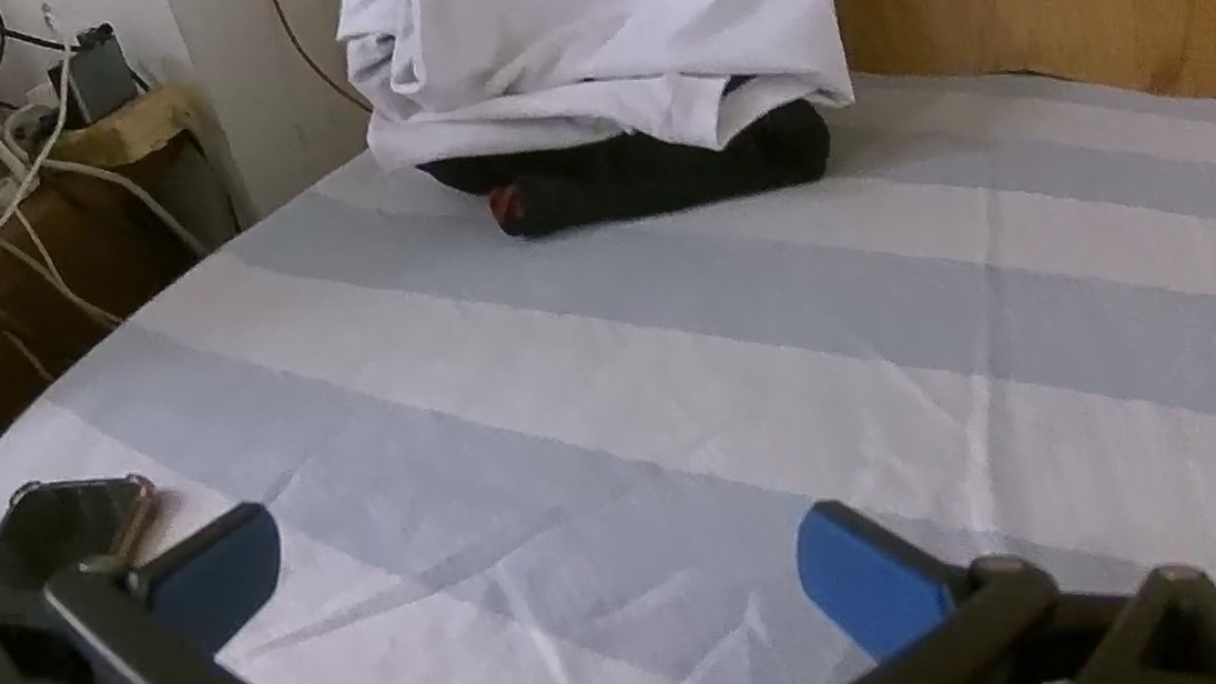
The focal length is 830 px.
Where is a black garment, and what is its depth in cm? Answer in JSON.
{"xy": [629, 174], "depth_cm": 35.4}
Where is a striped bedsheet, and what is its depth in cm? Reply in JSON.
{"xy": [1104, 334], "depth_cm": 22.2}
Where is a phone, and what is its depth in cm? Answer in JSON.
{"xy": [57, 525], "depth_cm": 25.9}
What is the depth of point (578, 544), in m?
0.217
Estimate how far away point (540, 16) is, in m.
0.357
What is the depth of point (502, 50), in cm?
35.6
